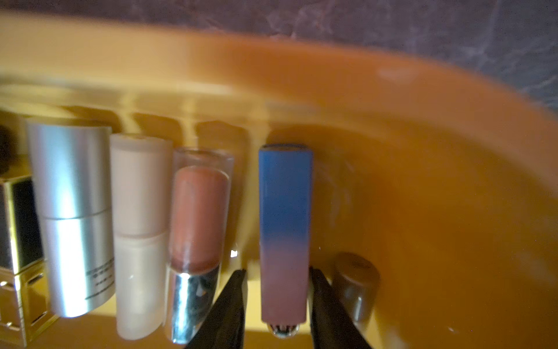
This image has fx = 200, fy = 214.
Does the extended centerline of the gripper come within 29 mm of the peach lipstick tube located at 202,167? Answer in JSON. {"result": false}
